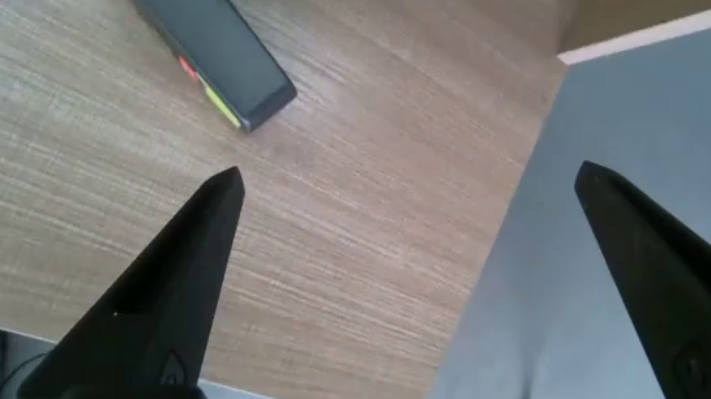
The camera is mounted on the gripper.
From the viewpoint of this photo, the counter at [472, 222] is 33.0 centimetres away.
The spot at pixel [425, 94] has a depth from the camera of 30.6 centimetres.
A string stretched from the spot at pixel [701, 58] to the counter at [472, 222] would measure 184.7 centimetres.
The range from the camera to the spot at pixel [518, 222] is 137.3 centimetres.
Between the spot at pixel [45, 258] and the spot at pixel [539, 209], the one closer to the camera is the spot at pixel [45, 258].
